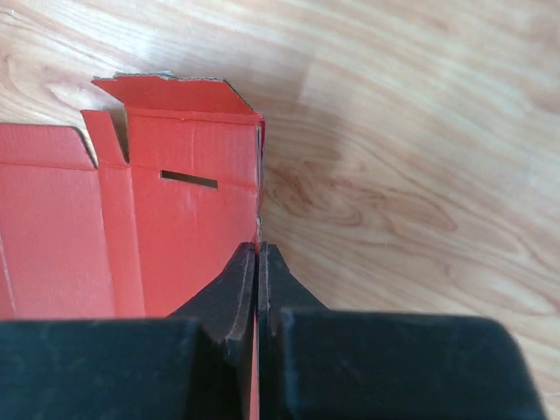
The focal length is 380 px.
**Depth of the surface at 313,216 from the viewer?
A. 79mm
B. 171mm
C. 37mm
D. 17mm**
B. 171mm

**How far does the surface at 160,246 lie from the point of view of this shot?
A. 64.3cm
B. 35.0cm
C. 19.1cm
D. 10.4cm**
C. 19.1cm

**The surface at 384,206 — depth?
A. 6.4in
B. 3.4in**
A. 6.4in

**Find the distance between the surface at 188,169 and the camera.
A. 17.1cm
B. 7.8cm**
A. 17.1cm

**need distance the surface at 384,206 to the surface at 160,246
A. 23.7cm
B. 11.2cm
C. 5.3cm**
B. 11.2cm

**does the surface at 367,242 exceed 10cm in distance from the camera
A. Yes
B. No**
A. Yes

